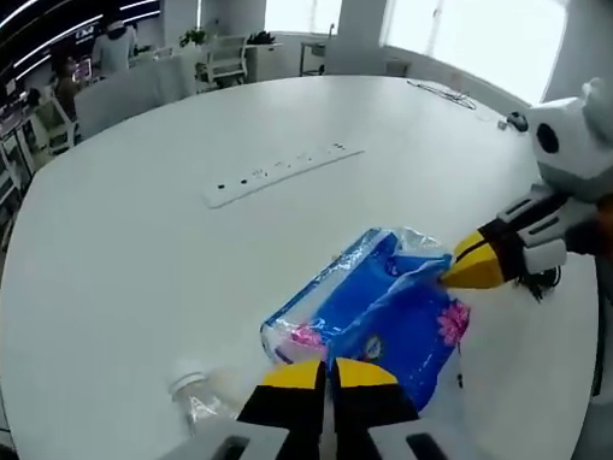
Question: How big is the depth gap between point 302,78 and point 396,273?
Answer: About 722 mm

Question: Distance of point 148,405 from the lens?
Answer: About 143 mm

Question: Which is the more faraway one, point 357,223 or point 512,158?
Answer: Point 512,158

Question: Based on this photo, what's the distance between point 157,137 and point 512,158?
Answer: About 1001 mm

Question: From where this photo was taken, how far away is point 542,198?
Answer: About 132 mm

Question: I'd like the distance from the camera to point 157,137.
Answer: About 471 mm

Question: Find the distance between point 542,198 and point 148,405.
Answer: About 361 mm

